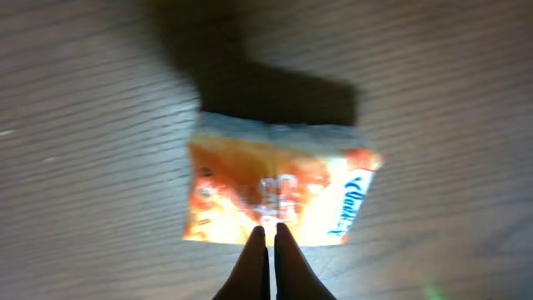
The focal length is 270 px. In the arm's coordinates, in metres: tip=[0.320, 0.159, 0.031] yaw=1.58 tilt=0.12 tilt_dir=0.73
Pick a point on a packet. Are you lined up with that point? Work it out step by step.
Packet: at (280, 173)
Spot straight below the gripper: (261, 222)
Error right in the image ≈ 0.007 m
Error up in the image ≈ 0.022 m
Image right, in the arm's axes = (cos(yaw), sin(yaw)) = (cos(1.58), sin(1.58)) = (-0.009, 1.000)
Image up, in the arm's axes = (-sin(yaw), cos(yaw)) = (-1.000, -0.009)
Move = error right × image right + error up × image up = 0.007 × (-0.009, 1.000) + 0.022 × (-1.000, -0.009) = (-0.022, 0.007) m
New position = tip + move = (0.320, 0.159) + (-0.022, 0.007) = (0.298, 0.166) m
Length of the move = √((-0.022)² + 0.007²) = 0.023 m
Lined up (within 0.02 m)? 0.023 ≥ 0.02, so no
